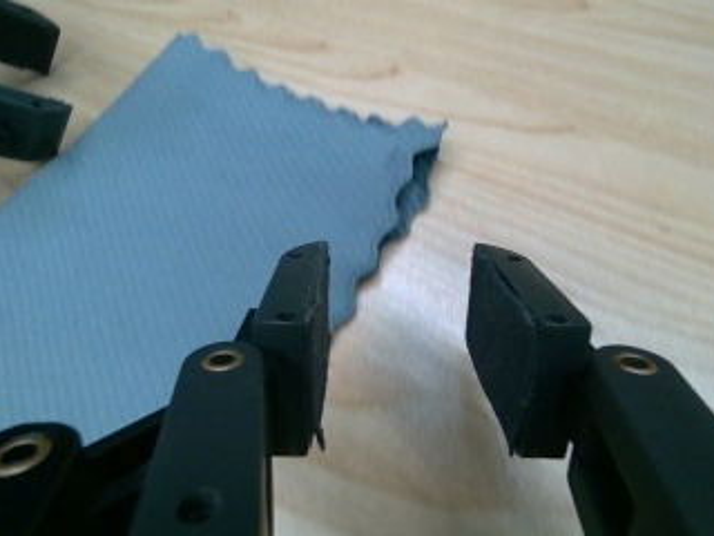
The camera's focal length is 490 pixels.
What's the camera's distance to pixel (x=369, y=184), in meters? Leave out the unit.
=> 0.152
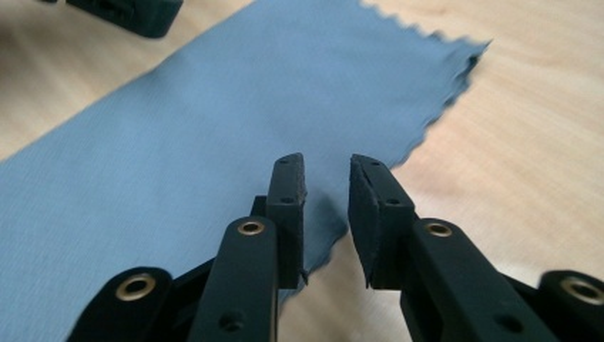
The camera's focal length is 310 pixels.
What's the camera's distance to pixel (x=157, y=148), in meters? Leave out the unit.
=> 0.136
